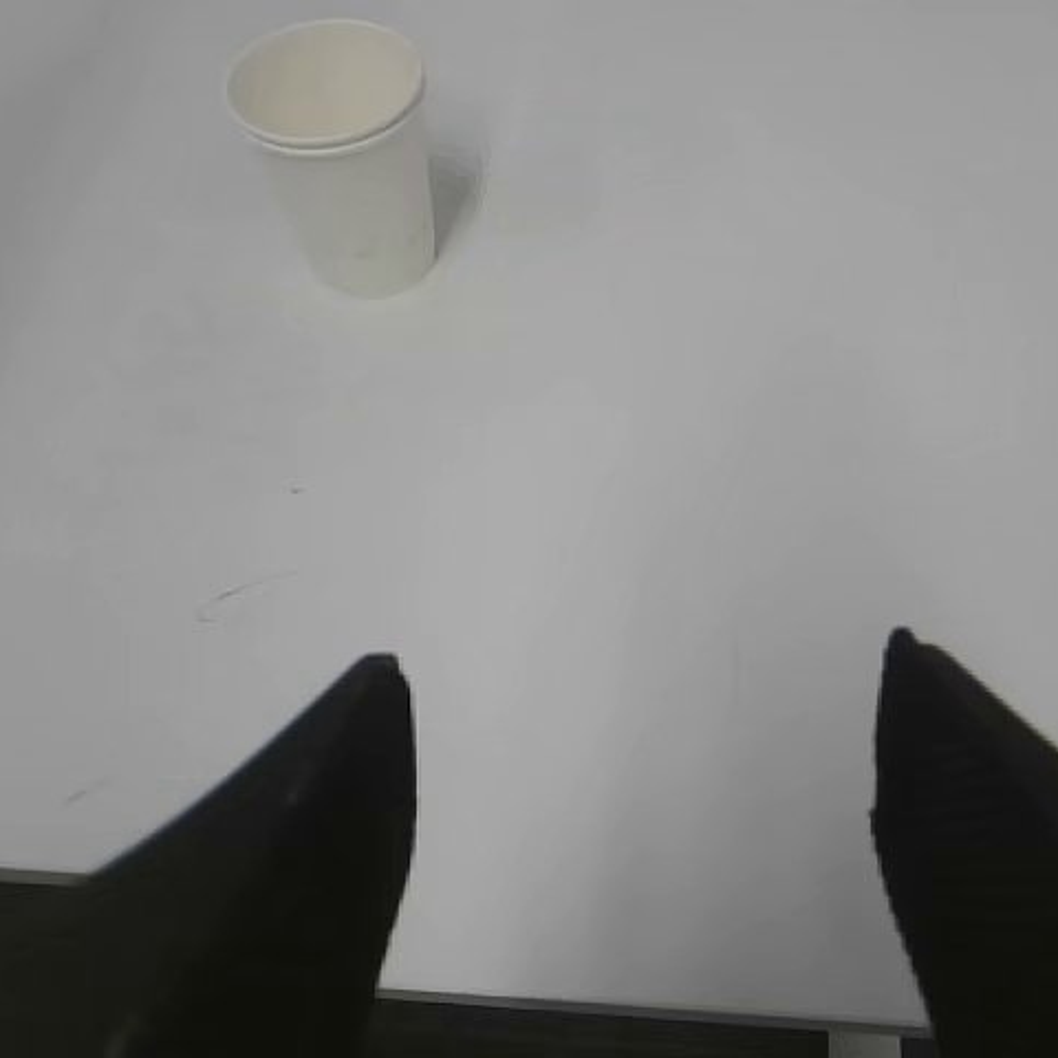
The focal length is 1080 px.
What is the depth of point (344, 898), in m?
0.09
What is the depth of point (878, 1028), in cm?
30.1
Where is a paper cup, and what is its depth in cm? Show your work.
Location: (325, 93)
Edges: (265, 164), (426, 153)
Size in pixels = sqrt((426 - 265)^2 + (164 - 153)^2) = 161 px
Actual size ≈ 5.9 cm
Depth = focal length * actual size / size in pixels = 1080 * 5.9 / 161 = 39.6 cm
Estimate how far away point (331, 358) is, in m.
0.44
